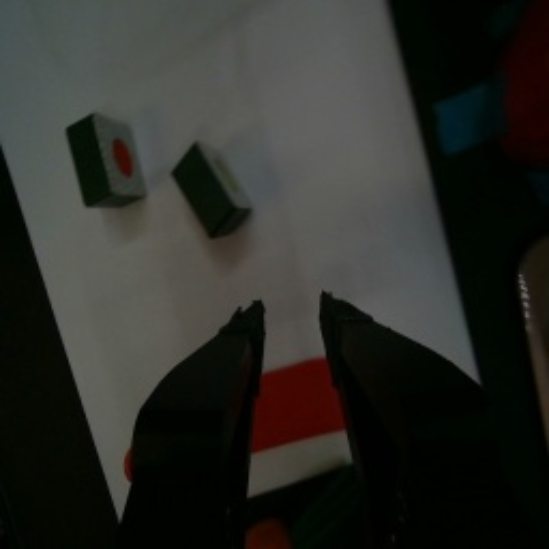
Question: how far away is the green core at (211, 187) from the camera in this shot
[A] 39.4 centimeters
[B] 19.2 centimeters
[C] 9.3 centimeters
Answer: [B] 19.2 centimeters

Question: Where along the depth axis is the red core at (123, 157), counting from the camera?
[A] 11.3 centimeters
[B] 5.9 centimeters
[C] 21.6 centimeters
Answer: [C] 21.6 centimeters

Question: depth of the surface at (412, 136)
[A] 20.1 centimeters
[B] 39.4 centimeters
[C] 151.6 centimeters
[D] 77.3 centimeters
Answer: [A] 20.1 centimeters

Question: Please report the distance between the lens and the surface at (264, 294).
[A] 14.6 centimeters
[B] 22.3 centimeters
Answer: [B] 22.3 centimeters

